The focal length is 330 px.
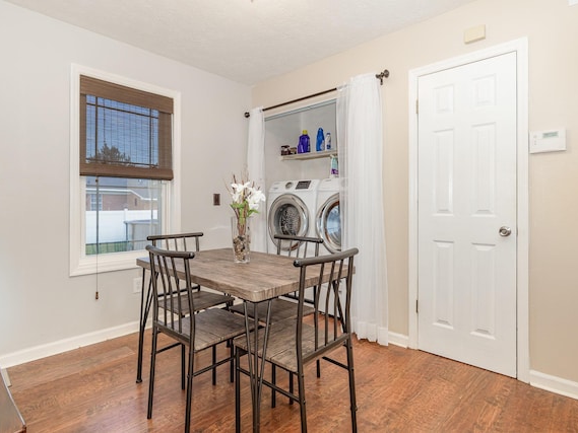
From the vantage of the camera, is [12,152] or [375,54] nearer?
[12,152]

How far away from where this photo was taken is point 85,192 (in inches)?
108

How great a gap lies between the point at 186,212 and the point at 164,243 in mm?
412

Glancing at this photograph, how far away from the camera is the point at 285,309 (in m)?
2.11

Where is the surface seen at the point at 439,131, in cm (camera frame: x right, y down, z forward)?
(112, -64, 247)

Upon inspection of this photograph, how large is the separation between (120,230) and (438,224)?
105 inches

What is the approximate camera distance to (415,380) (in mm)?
2139

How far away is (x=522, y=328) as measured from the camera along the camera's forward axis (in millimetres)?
2122

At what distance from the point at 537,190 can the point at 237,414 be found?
2.17 m

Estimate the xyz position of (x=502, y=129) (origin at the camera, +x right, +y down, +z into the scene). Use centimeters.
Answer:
(140, -58, 218)

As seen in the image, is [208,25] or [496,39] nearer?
[496,39]

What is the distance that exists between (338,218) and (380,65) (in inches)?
54.4

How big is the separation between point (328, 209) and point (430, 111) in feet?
4.02

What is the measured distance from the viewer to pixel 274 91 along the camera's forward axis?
3.69 metres

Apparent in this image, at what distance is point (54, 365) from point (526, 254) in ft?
10.7

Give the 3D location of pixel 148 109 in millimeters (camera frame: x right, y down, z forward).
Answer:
(-1284, -988, 3059)

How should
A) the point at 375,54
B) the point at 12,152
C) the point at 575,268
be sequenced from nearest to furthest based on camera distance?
the point at 575,268 < the point at 12,152 < the point at 375,54

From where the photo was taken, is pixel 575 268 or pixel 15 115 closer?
pixel 575 268

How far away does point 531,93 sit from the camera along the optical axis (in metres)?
2.08

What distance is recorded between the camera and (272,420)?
1.75 m

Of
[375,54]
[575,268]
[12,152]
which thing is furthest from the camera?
[375,54]

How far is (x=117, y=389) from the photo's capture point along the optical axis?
6.69ft

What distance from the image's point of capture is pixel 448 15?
2.40 metres
